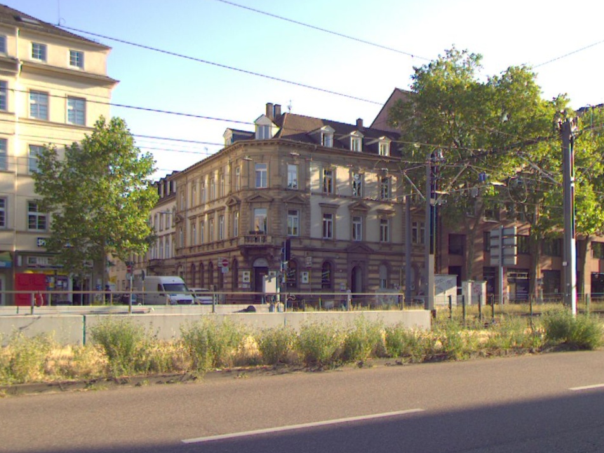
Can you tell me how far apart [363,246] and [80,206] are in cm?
2863

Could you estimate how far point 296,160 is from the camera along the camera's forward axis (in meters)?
52.9

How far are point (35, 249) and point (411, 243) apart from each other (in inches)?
1325

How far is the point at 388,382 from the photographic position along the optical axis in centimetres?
885

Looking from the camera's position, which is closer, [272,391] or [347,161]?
[272,391]

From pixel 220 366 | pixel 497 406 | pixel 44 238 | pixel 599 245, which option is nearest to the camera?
pixel 497 406

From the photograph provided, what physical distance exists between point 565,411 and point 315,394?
3.00m

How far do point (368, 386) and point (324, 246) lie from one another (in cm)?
4532

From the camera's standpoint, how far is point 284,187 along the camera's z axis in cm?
5192

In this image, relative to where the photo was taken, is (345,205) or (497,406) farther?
(345,205)

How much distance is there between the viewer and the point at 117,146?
113 feet

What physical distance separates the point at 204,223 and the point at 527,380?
51.9m

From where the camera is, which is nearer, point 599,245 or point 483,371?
point 483,371

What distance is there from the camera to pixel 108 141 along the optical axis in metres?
34.3

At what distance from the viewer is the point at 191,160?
61357 mm

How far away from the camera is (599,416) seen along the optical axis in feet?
22.7

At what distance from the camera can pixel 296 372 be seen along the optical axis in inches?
379

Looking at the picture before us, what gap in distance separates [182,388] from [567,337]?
9.90m

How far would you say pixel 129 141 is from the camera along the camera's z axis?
114 feet

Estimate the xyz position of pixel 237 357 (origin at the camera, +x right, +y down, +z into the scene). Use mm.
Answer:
(-1041, 2011, 9885)

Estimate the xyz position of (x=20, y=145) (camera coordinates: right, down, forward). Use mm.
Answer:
(-17494, -4769, 39332)

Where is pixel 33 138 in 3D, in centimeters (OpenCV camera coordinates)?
(-1683, -526, 3984)

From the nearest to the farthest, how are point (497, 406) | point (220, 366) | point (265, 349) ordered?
point (497, 406) < point (220, 366) < point (265, 349)
